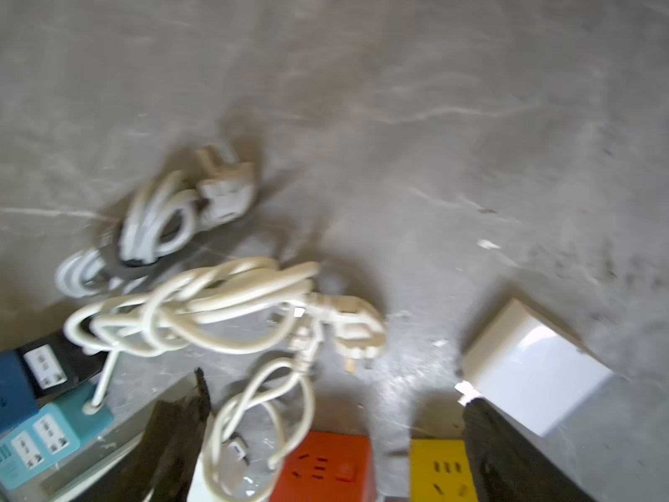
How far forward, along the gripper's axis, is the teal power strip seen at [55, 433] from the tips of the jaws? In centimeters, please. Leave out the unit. 10.2
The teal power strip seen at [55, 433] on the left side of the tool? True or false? true
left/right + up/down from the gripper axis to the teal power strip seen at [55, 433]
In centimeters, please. 25.9 to the left; 17.2 down
